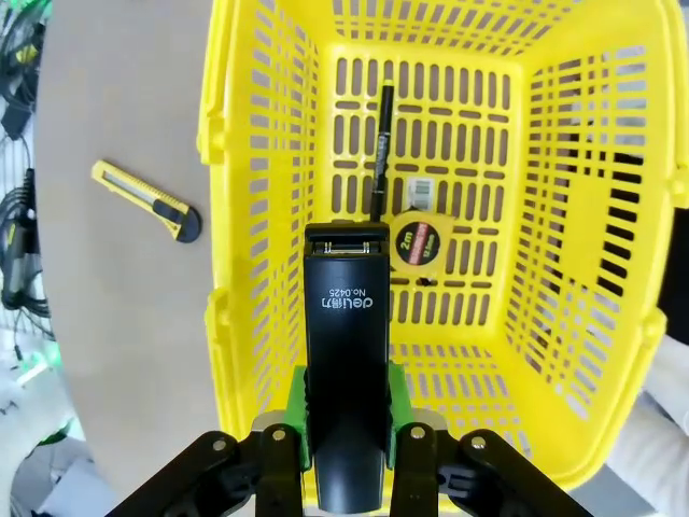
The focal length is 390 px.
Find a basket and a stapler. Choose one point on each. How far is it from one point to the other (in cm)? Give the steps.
Basket: pixel (560, 215), depth ≈ 28.1 cm
Stapler: pixel (345, 357), depth ≈ 11.4 cm
Offset in the image plane ≈ 18.7 cm
Depth offset = 28.1 - 11.4 = 16.7 cm
Total distance = √(offset in the image plane² + depth offset²) = √(18.7² + 16.7²) = 25.1 cm
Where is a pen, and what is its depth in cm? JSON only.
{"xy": [382, 151], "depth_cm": 32.7}
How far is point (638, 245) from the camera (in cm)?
18.8
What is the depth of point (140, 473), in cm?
47.8
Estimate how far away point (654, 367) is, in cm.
28.3
